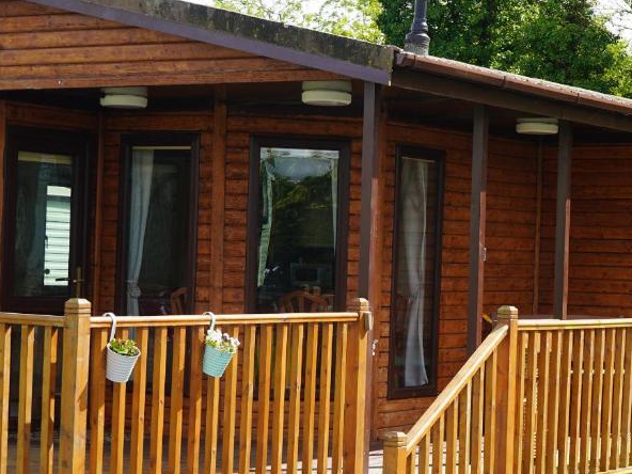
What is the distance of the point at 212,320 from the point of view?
21.7ft

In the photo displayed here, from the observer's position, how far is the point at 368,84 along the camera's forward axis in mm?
7714

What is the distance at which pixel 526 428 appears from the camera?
747 centimetres

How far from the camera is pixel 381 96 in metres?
8.70

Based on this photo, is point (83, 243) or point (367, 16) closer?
point (83, 243)

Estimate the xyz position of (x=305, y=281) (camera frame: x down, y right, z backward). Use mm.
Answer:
(304, -70, -9607)

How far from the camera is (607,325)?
26.2 feet

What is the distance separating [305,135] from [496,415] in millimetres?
2980

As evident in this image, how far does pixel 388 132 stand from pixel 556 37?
58.4 feet

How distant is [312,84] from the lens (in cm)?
842

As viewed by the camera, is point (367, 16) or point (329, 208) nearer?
point (329, 208)

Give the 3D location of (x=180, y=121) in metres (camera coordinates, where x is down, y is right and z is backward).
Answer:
(-0.81, -0.94, -9.79)

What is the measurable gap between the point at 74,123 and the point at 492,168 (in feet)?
11.1

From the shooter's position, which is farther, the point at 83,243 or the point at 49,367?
the point at 83,243

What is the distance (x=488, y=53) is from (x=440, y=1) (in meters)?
1.38

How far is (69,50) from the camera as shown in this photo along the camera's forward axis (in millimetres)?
8850

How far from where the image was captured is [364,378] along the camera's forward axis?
743 cm

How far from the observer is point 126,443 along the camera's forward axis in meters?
9.01

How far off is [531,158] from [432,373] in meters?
2.38

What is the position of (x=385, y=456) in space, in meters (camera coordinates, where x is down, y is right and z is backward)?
(1.03, 0.33, -6.57)

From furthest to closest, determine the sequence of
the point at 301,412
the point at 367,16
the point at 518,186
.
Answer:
the point at 367,16, the point at 518,186, the point at 301,412

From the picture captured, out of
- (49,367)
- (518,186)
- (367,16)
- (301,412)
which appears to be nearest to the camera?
(49,367)

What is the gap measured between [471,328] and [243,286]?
179 cm
